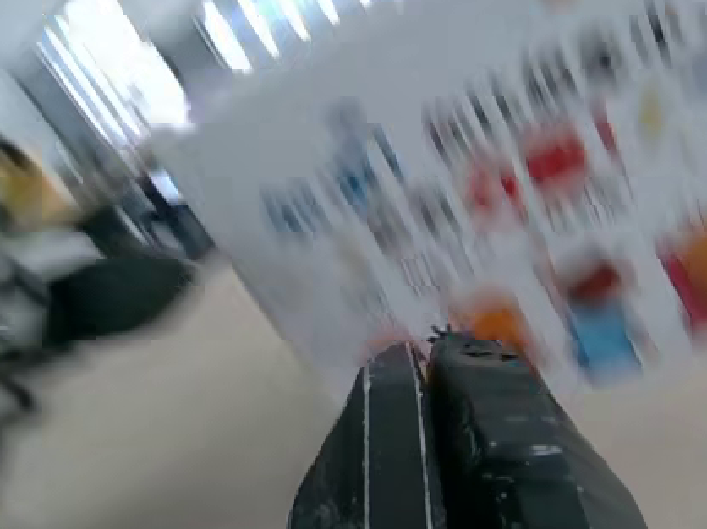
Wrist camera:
| farthest of the spot at pixel (x=508, y=71) and the spot at pixel (x=616, y=321) | the spot at pixel (x=616, y=321) |
| farthest of the spot at pixel (x=445, y=377) and the spot at pixel (x=264, y=119) | the spot at pixel (x=264, y=119) |
| the spot at pixel (x=467, y=195) depth | 20.3cm |
| viewer distance to the spot at pixel (x=602, y=240) | 20.6cm |
| 3D distance between the spot at pixel (x=616, y=321) and the spot at pixel (x=508, y=71) | 9.1cm |
